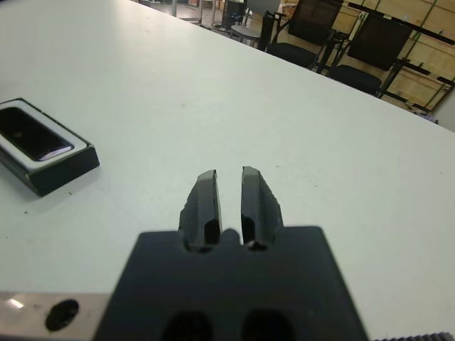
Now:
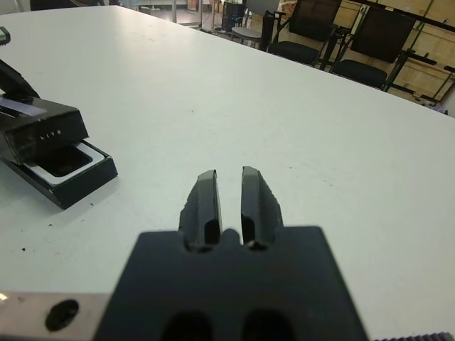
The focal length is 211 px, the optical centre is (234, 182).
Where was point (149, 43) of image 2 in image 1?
[145, 34]
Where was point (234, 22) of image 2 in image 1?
[234, 20]
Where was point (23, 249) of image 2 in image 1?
out of view
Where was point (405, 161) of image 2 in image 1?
[394, 166]
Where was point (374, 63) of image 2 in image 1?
[369, 70]
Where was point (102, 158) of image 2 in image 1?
[84, 146]
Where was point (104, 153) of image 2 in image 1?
[86, 141]
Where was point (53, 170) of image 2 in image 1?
[31, 153]
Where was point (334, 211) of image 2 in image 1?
[321, 211]
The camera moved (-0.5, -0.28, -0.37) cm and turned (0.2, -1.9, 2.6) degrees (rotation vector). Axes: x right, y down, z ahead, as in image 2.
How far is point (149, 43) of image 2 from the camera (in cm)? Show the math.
Match in image 1: (145, 34)
Lens distortion: small
Corrected for the turn = (145, 34) rotated by (-0.2, 1.9, -2.6) degrees = (147, 41)
Disparity in x = 147 - 149 = -2 px, too small to triangulate
Depth ~ 47.8 cm
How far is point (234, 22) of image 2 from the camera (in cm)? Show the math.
Match in image 1: (234, 20)
Lens distortion: small
Corrected for the turn = (234, 20) rotated by (-0.2, 1.9, -2.6) degrees = (234, 21)
Disparity in y = 21 - 22 = -1 px, too small to triangulate
Depth ~ 321.4 cm
